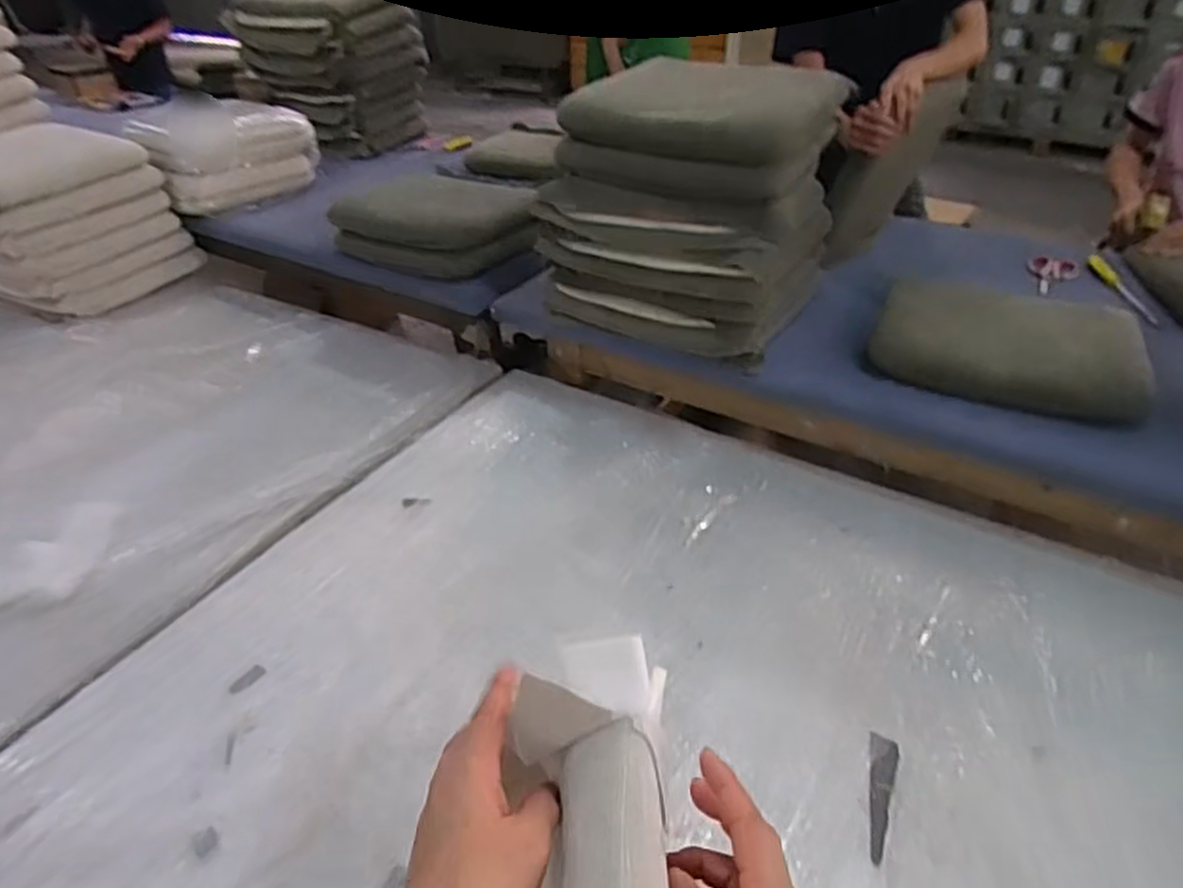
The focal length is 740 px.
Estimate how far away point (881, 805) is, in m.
0.864
